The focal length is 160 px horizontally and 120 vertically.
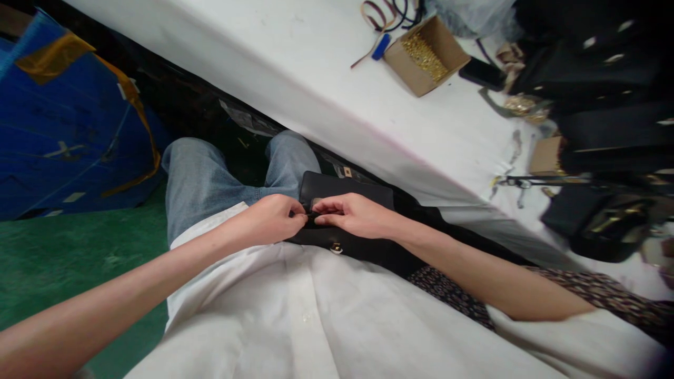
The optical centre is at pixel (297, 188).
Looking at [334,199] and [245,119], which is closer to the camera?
[334,199]

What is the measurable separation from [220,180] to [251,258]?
9.43 inches

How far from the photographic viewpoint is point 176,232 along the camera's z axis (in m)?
0.343

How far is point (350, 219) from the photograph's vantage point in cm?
24.9

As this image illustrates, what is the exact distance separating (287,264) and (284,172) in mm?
266

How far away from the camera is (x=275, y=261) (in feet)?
0.899

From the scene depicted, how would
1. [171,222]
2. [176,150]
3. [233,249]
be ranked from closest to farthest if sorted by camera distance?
[233,249], [171,222], [176,150]

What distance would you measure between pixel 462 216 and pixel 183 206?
831 mm

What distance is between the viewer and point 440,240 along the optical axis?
0.215m

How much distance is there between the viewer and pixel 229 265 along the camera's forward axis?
0.285 metres

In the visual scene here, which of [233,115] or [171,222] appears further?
[233,115]

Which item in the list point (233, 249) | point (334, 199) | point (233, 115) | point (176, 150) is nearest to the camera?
point (233, 249)

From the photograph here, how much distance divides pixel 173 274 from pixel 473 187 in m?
0.636

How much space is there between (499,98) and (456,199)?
0.369 meters

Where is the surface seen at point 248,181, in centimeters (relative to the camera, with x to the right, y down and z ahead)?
(-30.8, -5.9, 101.8)

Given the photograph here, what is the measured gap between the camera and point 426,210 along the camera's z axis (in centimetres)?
120.3

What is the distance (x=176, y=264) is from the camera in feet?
0.512

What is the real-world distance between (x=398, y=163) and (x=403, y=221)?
265 millimetres

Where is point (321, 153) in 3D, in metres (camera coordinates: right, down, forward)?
(0.156, -0.304, 1.054)

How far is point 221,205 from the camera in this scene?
383 millimetres

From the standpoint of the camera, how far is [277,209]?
0.217 m

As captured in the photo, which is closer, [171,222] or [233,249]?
[233,249]

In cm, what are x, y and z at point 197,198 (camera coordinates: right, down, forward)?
(-22.0, 2.9, 35.9)
